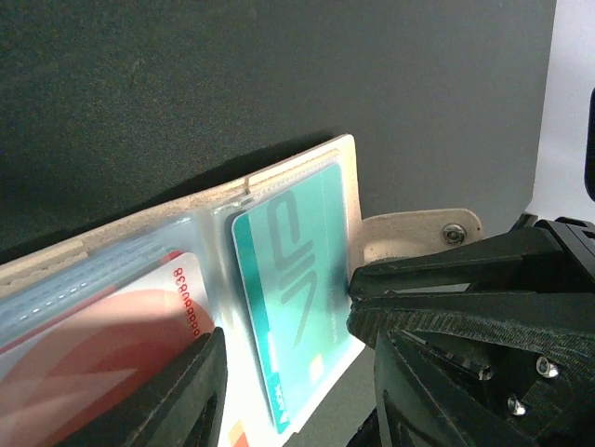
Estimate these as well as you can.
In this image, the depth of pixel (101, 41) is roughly 7 cm.
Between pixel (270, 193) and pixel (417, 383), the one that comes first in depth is pixel (417, 383).
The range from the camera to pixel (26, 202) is 7 cm.
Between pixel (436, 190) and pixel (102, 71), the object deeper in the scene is pixel (436, 190).
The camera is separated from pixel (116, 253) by 8 cm.
